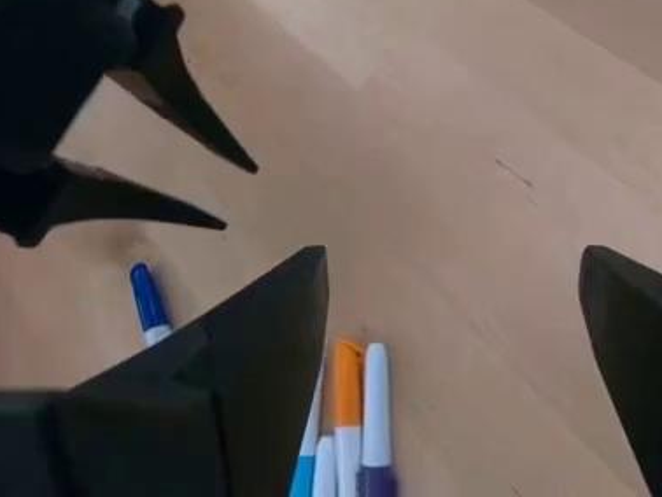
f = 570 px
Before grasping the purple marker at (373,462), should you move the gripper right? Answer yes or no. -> no
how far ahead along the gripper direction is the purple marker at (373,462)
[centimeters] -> It's 8.7 centimeters.
